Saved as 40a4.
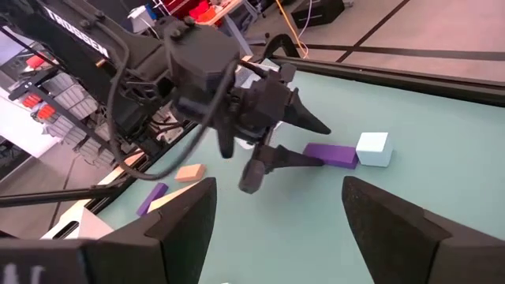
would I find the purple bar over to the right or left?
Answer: right
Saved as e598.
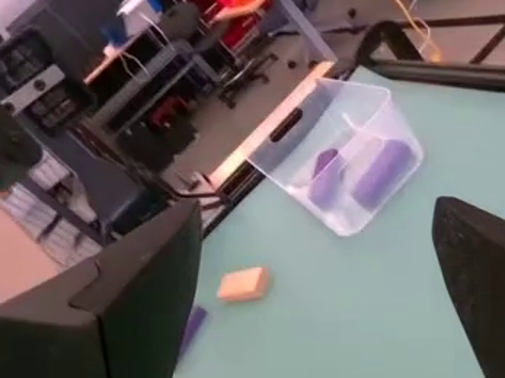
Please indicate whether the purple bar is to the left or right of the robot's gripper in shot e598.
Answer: right
